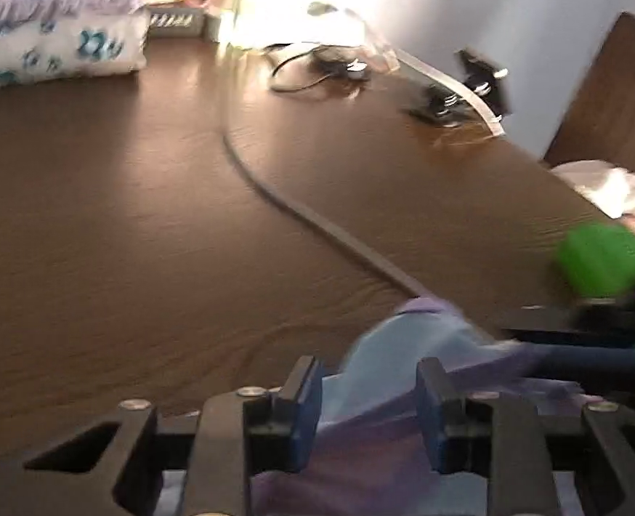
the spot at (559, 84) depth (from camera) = 112 cm.
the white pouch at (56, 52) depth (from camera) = 38 cm.
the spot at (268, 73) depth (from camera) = 52 cm.
